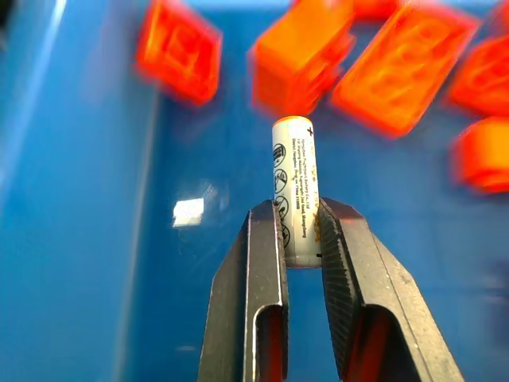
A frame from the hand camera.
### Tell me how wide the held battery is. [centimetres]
About 1.4 cm.

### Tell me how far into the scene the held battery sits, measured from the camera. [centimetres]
About 10.2 cm.

